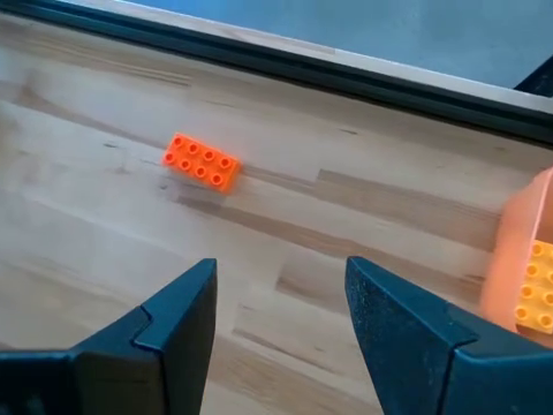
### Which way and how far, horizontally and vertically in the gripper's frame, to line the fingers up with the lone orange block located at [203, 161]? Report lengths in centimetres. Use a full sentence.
Aligning the claw with the lone orange block located at [203, 161] in the gripper's frame takes 5.3 cm to the left and 2.3 cm down.

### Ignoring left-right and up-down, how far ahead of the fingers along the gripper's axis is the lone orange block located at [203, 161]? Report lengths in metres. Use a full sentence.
Ignoring sideways offset, the lone orange block located at [203, 161] is ahead of the fingertips along the gripper's pointing direction by 0.228 m.

